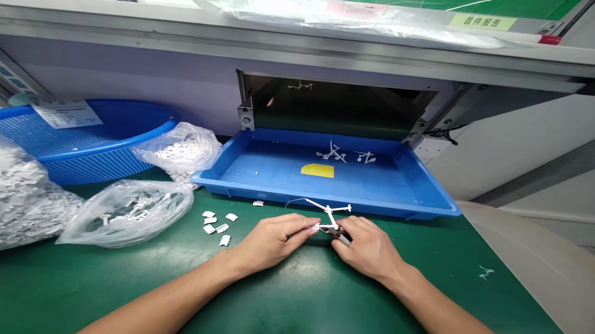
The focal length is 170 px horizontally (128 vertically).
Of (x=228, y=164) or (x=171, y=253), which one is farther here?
(x=228, y=164)

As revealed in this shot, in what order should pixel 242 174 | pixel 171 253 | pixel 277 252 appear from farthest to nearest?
pixel 242 174 → pixel 171 253 → pixel 277 252

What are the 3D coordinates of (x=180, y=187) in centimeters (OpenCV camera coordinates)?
(-26.3, 6.3, 37.7)

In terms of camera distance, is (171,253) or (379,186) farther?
(379,186)

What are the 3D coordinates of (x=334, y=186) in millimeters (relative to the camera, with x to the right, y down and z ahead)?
(102, 70, 461)

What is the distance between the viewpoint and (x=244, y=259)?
0.713 feet

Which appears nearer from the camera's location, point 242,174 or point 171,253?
point 171,253

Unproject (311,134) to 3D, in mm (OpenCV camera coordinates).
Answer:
(53, -160, 647)

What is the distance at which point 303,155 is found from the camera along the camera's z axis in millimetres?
579

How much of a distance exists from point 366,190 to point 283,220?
29.7 centimetres

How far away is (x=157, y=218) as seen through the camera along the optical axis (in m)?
0.31

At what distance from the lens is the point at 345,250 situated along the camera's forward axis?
265 millimetres

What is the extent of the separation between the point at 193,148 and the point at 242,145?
16.0 cm

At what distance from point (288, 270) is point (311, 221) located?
0.424 ft

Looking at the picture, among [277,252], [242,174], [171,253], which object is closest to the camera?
[277,252]

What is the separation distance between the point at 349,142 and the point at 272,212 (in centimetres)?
50.4

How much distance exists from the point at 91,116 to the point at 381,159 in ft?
3.13

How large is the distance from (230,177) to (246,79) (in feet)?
1.34

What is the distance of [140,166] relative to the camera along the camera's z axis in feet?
1.39

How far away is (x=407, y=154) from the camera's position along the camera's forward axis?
55.2 centimetres

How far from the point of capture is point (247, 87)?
0.56m

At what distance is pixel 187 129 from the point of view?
39.3 cm

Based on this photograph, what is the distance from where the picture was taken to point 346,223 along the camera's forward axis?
0.29 meters
